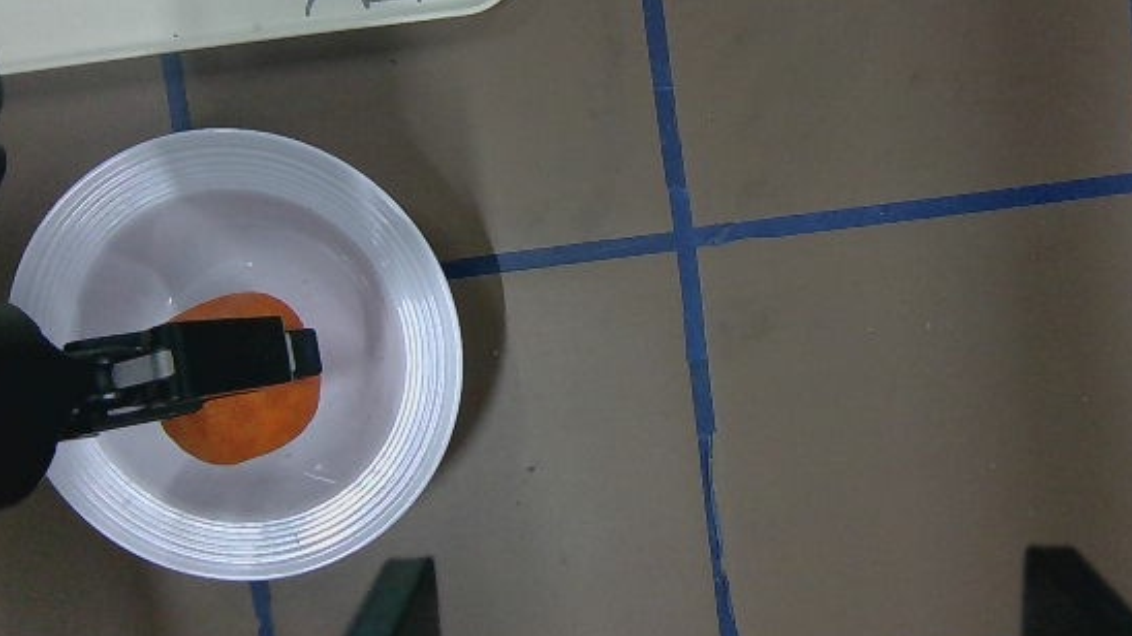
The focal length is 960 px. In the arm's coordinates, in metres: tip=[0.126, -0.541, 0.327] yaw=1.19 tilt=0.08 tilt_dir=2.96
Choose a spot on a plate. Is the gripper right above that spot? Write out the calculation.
Plate: at (191, 217)
Where the gripper would land: (689, 317)
Error right in the picture ≈ -0.240 m
Error up in the picture ≈ 0.058 m
Picture right, in the arm's axes = (cos(yaw), sin(yaw)) = (cos(1.19), sin(1.19)) = (0.372, 0.928)
Picture up, in the arm's axes = (-sin(yaw), cos(yaw)) = (-0.928, 0.372)
Move = error right * picture right + error up * picture up = -0.240 * (0.372, 0.928) + 0.058 * (-0.928, 0.372) = (-0.143, -0.201) m
Goal = tip + move = (0.126, -0.541) + (-0.143, -0.201) = (-0.017, -0.742) m
Length of the move = sqrt((-0.143)^2 + (-0.201)^2) = 0.247 m
Lined up (within 0.02 m)? 0.247 >= 0.02, so no
